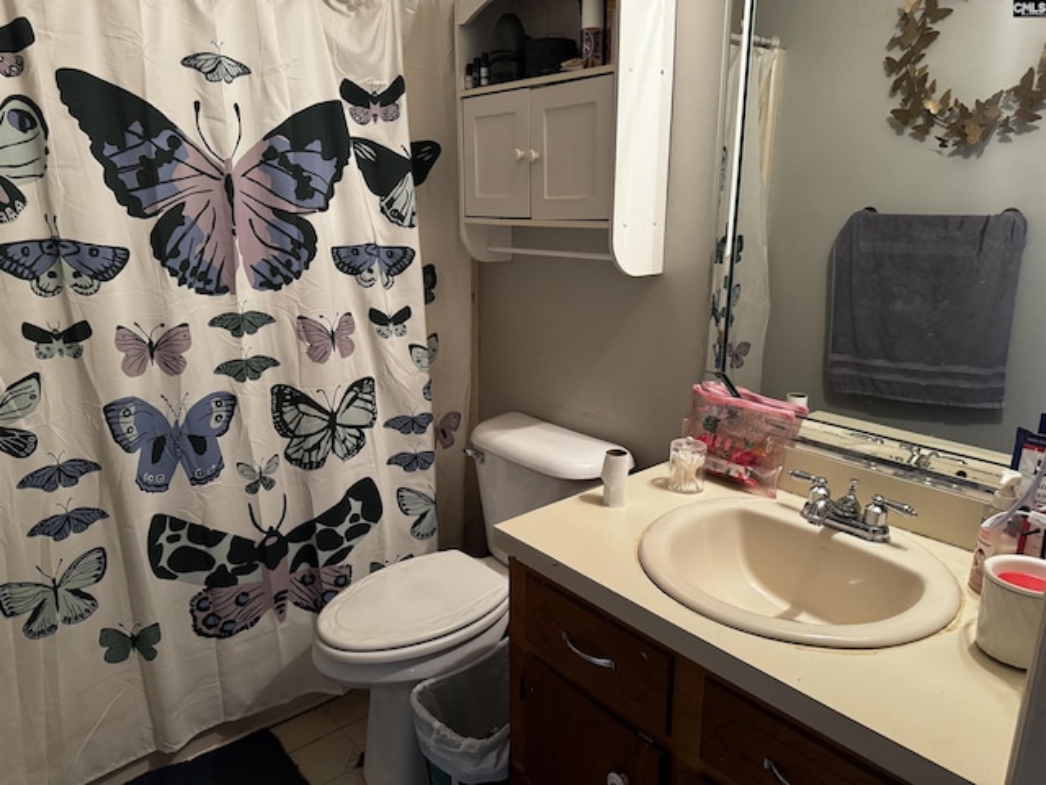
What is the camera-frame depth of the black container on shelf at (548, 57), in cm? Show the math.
Opposite edges: (523, 55), (579, 55)
Physical span across the view ≈ 12.0 cm
Apparent span = 579 − 523 = 56 px
Focal length ≈ 720 px
Distance from the camera = focal length × physical span ÷ apparent span = 720 × 12.0 ÷ 56 = 154.3 cm
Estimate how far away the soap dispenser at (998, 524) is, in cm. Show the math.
Opposite edges: (1009, 470), (978, 594)
Physical span across the view ≈ 19.0 cm
Apparent span = √((1009 − 978)² + (594 − 470)²) = 128 px
Distance from the camera = focal length × physical span ÷ apparent span = 720 × 19.0 ÷ 128 = 106.9 cm
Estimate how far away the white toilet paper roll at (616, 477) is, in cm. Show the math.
Opposite edges: (619, 447), (610, 507)
Physical span across the view ≈ 11.2 cm
Apparent span = √((619 − 610)² + (507 − 447)²) = 61 px
Distance from the camera = focal length × physical span ÷ apparent span = 720 × 11.2 ÷ 61 = 132.2 cm
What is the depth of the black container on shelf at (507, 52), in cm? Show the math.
Opposite edges: (507, 12), (506, 82)
Physical span across the view ≈ 15.9 cm
Apparent span = √((507 − 506)² + (82 − 12)²) = 70 px
Distance from the camera = focal length × physical span ÷ apparent span = 720 × 15.9 ÷ 70 = 163.5 cm
